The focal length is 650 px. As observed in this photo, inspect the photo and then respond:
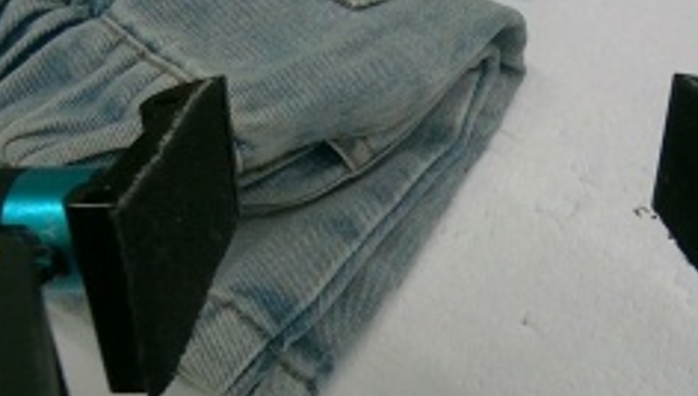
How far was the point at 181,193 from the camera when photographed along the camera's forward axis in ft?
0.300

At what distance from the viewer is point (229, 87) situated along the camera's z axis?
16.6 centimetres

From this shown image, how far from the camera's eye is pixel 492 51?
0.211 meters

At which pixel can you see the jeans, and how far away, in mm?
[214, 7], 185 mm

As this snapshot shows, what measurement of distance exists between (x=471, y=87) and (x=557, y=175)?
41 millimetres

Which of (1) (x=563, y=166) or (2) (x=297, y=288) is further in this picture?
(1) (x=563, y=166)

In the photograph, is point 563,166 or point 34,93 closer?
point 34,93

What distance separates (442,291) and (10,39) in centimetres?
14.3

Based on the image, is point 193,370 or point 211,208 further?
point 193,370

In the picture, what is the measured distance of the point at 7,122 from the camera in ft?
0.551

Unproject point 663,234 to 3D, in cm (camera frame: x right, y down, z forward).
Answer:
(9.8, 1.2, 19.4)

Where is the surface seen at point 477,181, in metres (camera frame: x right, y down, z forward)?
(0.043, -0.006, 0.212)

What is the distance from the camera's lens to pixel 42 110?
0.168m

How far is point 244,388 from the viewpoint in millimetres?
158

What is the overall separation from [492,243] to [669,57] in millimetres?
111

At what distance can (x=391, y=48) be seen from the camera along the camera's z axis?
186 millimetres

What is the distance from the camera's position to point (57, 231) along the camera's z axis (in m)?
0.082

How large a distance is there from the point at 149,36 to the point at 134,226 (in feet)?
0.370
